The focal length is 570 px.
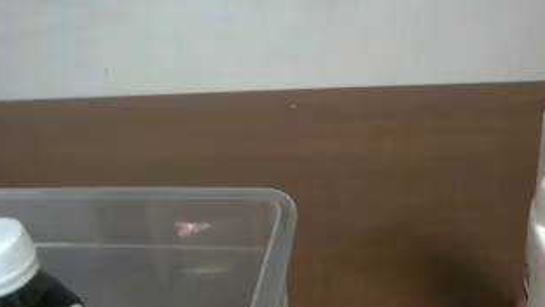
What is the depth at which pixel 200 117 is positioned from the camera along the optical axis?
0.611m

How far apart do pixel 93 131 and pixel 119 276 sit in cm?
32.3

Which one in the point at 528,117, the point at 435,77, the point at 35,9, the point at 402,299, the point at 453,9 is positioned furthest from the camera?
the point at 35,9

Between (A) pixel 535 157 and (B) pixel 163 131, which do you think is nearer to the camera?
(A) pixel 535 157

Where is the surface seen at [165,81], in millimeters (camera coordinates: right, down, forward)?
(-123, -84, 665)

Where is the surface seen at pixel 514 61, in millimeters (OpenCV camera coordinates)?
(255, -97, 582)

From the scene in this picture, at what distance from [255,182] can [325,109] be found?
0.487 feet

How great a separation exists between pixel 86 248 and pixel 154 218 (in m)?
0.049

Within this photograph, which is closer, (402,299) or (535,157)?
(402,299)

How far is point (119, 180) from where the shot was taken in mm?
514

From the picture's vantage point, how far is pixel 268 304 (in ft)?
0.716

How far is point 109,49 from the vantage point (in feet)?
2.155

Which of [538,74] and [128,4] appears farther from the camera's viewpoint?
[128,4]

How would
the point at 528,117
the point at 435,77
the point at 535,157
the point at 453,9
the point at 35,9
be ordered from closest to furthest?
the point at 535,157, the point at 528,117, the point at 453,9, the point at 435,77, the point at 35,9

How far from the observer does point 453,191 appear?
433mm

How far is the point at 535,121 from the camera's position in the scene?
0.512 metres

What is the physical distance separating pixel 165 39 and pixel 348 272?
1.246 ft

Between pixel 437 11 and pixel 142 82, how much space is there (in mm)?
341

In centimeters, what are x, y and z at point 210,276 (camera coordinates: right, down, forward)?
(-3.2, 6.5, 30.4)

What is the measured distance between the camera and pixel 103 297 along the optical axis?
1.093 ft

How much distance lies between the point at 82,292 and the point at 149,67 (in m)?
0.372

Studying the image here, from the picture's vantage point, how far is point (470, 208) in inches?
16.11

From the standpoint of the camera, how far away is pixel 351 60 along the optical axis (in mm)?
613
